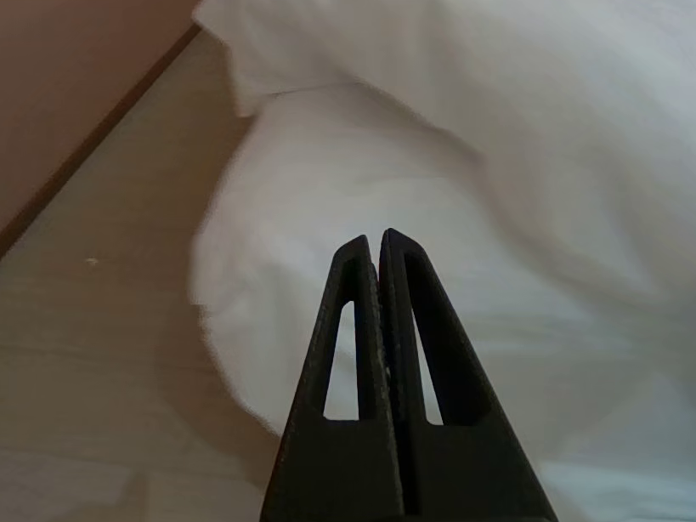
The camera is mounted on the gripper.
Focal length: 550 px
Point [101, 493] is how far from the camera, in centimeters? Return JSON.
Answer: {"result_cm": 79.6}
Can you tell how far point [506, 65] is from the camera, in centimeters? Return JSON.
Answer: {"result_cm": 36.1}
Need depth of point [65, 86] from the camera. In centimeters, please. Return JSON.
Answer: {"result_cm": 133.4}
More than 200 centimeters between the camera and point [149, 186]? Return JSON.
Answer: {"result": false}
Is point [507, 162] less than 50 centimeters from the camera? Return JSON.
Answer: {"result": true}
